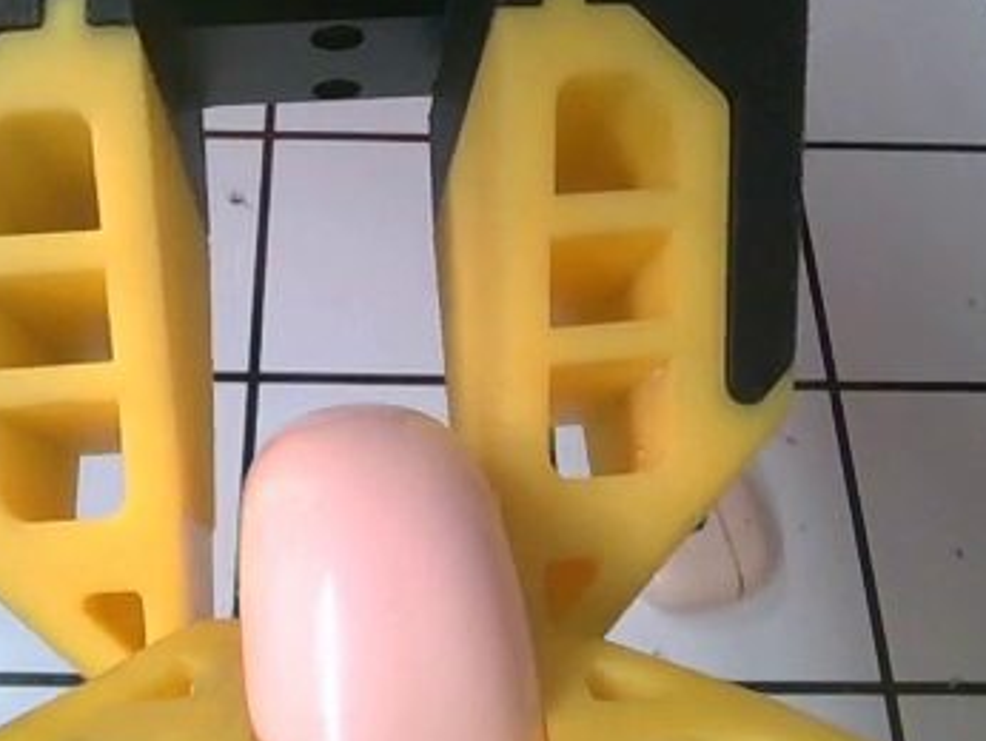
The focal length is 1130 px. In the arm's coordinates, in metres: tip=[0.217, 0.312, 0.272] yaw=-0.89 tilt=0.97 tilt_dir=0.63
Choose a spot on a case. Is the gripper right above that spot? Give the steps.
Case: pixel (386, 665)
Spot straight below the gripper: (400, 695)
Offset right in the picture ≈ -0.003 m
Offset up in the picture ≈ -0.002 m
Picture right, in the arm's axes = (cos(yaw), sin(yaw)) = (cos(-0.89), sin(-0.89)) = (0.629, -0.777)
Picture up, in the arm's axes = (-sin(yaw), cos(yaw)) = (0.777, 0.629)
Move = offset right · picture right + offset up · picture up = -0.003 · (0.629, -0.777) + (-0.002) · (0.777, 0.629) = (-0.003, 0.001) m
New position = tip + move = (0.217, 0.312) + (-0.003, 0.001) = (0.214, 0.313) m
Length of the move = √((-0.003)² + 0.001²) = 0.003 m
Lined up (within 0.02 m)? 0.003 < 0.02, so yes
